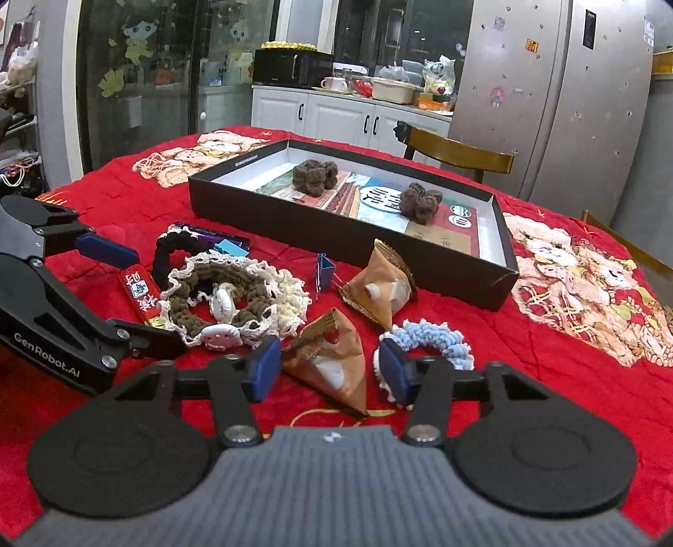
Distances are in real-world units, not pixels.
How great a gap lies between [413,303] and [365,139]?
1738 millimetres

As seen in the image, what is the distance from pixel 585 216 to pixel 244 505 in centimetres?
77.6

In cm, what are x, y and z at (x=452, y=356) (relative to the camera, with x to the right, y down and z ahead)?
(7.5, 5.6, 18.1)

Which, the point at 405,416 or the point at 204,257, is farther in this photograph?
the point at 204,257

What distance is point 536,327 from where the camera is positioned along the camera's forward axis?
22.6 cm

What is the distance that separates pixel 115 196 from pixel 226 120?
1.99m

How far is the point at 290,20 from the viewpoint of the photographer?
1.88 meters

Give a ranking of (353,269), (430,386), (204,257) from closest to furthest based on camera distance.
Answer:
(430,386) → (204,257) → (353,269)

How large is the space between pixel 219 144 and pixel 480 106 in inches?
45.00

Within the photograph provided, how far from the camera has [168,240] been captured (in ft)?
0.73

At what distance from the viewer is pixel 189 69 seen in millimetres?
1488

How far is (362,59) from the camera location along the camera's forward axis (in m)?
1.98

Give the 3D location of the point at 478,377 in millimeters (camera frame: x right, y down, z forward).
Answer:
(43, 33, 82)

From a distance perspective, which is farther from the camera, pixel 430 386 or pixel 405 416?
pixel 405 416

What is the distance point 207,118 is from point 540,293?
7.001 ft

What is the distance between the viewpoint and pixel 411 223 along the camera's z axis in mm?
341

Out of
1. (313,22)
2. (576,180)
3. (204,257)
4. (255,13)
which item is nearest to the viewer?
(204,257)

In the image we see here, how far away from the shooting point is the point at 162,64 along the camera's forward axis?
4.280ft

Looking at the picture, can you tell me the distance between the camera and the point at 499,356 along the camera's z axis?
0.649 ft

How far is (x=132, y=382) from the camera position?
0.07 meters

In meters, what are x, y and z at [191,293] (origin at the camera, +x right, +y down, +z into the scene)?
(-0.094, 0.017, 0.193)

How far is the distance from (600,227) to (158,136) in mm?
2083

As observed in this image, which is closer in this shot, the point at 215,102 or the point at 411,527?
the point at 411,527
